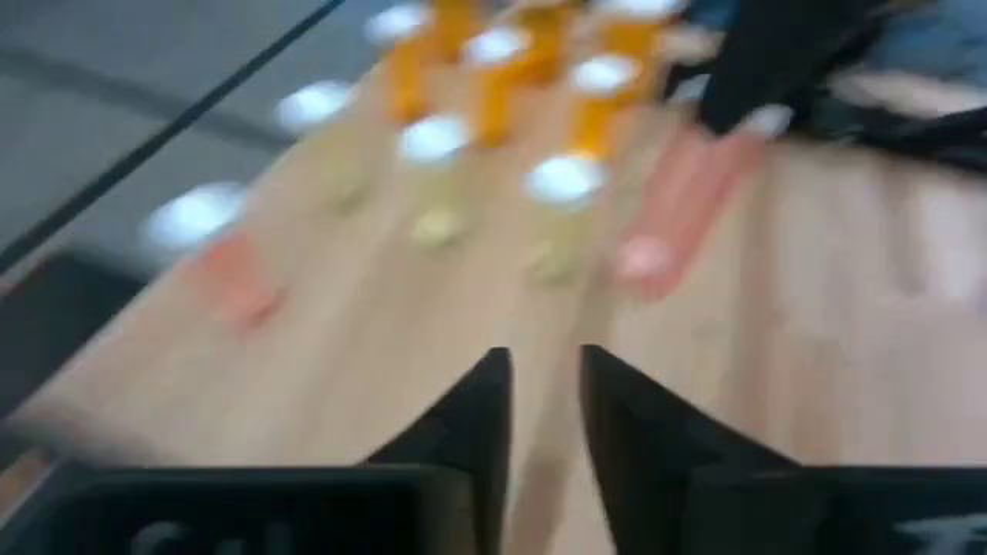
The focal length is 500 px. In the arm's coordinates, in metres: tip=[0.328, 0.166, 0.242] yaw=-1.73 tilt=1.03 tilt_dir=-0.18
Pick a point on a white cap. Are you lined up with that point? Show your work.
White cap: pixel (566, 179)
Where the gripper would land, going straight down: (515, 500)
Offset right in the image ≈ 0.019 m
Offset up in the image ≈ 0.108 m
Image right, in the arm's axes = (cos(yaw), sin(yaw)) = (cos(-1.73), sin(-1.73)) = (-0.159, -0.987)
Image up, in the arm's axes = (-sin(yaw), cos(yaw)) = (0.987, -0.159)
Move = offset right · image right + offset up · image up = 0.019 · (-0.159, -0.987) + 0.108 · (0.987, -0.159) = (0.104, -0.036) m
Target = tip + move = (0.328, 0.166) + (0.104, -0.036) = (0.432, 0.130) m
Distance to move = √(0.104² + (-0.036)²) = 0.110 m
Lined up (within 0.02 m)? 0.110 ≥ 0.02, so no
